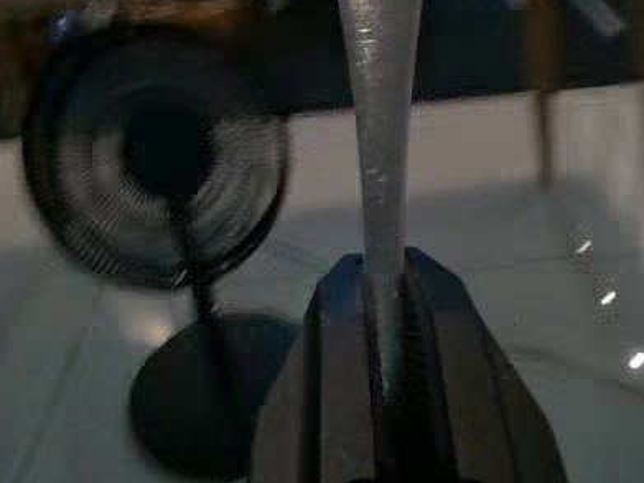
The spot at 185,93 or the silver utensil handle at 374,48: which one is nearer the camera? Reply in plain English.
The silver utensil handle at 374,48, it seems.
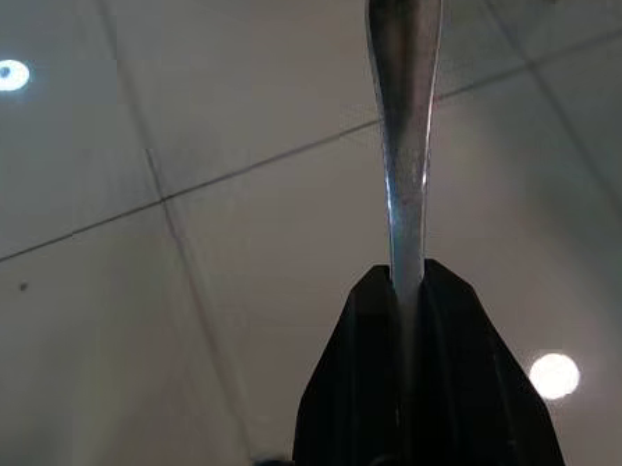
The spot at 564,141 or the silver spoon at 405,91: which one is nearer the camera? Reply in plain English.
The silver spoon at 405,91, it seems.
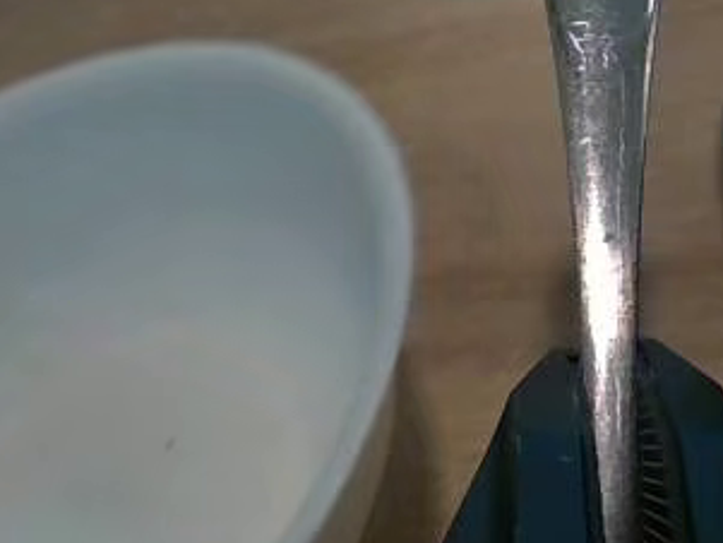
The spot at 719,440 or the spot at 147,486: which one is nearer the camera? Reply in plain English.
The spot at 719,440, it seems.
